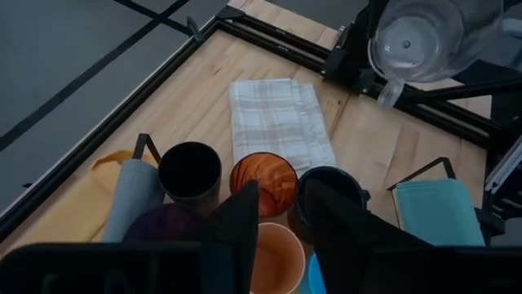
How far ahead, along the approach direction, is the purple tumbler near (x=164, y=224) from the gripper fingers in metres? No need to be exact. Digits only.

0.14

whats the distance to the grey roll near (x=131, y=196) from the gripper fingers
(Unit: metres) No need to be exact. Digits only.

0.24

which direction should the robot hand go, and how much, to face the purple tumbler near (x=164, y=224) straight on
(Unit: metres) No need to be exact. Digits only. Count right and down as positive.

-0.11, 0.11

